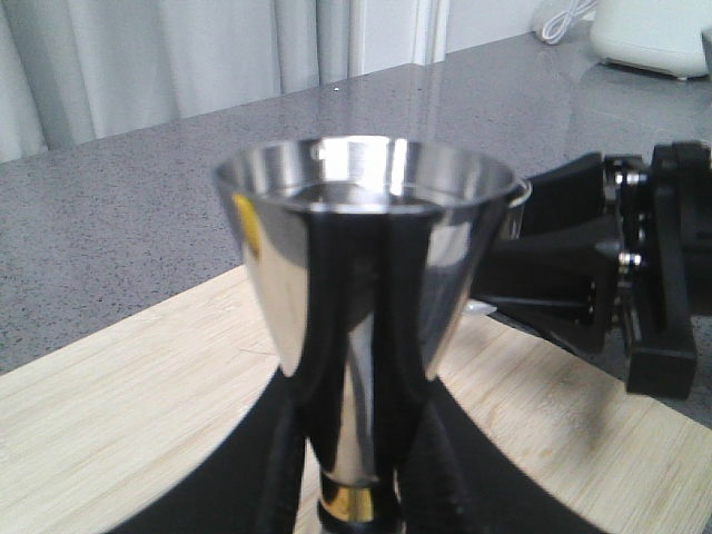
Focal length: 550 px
The picture puts the surface at <364, 474> at a depth of 9.7 centimeters.
Measured from the camera, the surface at <640, 372> is 18.2 centimeters away.
The nearer to the camera, of the surface at <323, 114> and the surface at <369, 43>, is the surface at <323, 114>.
The additional distance from the camera to the surface at <94, 49>, beyond the surface at <387, 427>, is 44.9 centimeters.
Judging by eye, the surface at <129, 157> is 54.2 centimeters from the camera.
The estimated distance from the surface at <129, 157> to the surface at <323, 114> is 23.2 centimeters.
